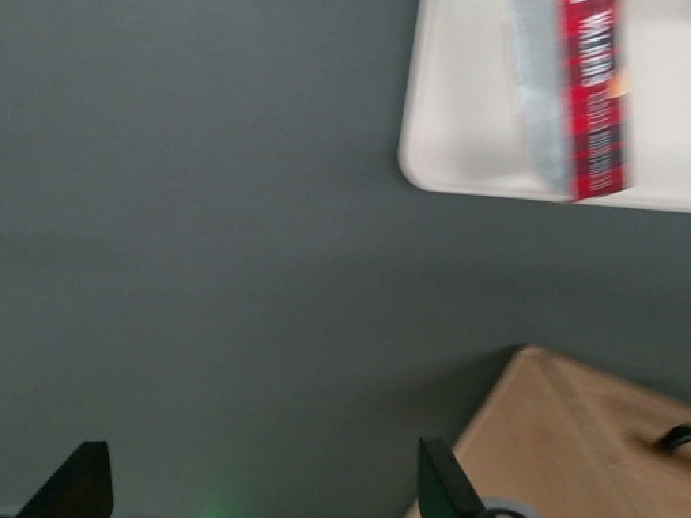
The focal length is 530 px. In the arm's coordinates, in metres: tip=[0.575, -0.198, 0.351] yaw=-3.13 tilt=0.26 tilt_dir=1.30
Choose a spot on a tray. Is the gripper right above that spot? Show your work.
Tray: at (472, 104)
Spot straight below the gripper: (310, 179)
Error right in the image ≈ 0.135 m
Error up in the image ≈ 0.066 m
Image right, in the arm's axes = (cos(yaw), sin(yaw)) = (cos(-3.13), sin(-3.13)) = (-1.000, -0.012)
Image up, in the arm's axes = (-sin(yaw), cos(yaw)) = (0.012, -1.000)
Move = error right · image right + error up · image up = 0.135 · (-1.000, -0.012) + 0.066 · (0.012, -1.000) = (-0.134, -0.068) m
Target = tip + move = (0.575, -0.198) + (-0.134, -0.068) = (0.441, -0.266) m
Distance to move = √((-0.134)² + (-0.068)²) = 0.150 m
Lined up (within 0.02 m)? 0.150 ≥ 0.02, so no
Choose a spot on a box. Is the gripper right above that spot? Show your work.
Box: at (588, 76)
Spot straight below the gripper: (310, 179)
Error right in the image ≈ 0.159 m
Error up in the image ≈ 0.096 m
Image right, in the arm's axes = (cos(yaw), sin(yaw)) = (cos(-3.13), sin(-3.13)) = (-1.000, -0.012)
Image up, in the arm's axes = (-sin(yaw), cos(yaw)) = (0.012, -1.000)
Move = error right · image right + error up · image up = 0.159 · (-1.000, -0.012) + 0.096 · (0.012, -1.000) = (-0.158, -0.098) m
Target = tip + move = (0.575, -0.198) + (-0.158, -0.098) = (0.417, -0.296) m
Distance to move = √((-0.158)² + (-0.098)²) = 0.186 m
Lined up (within 0.02 m)? 0.186 ≥ 0.02, so no
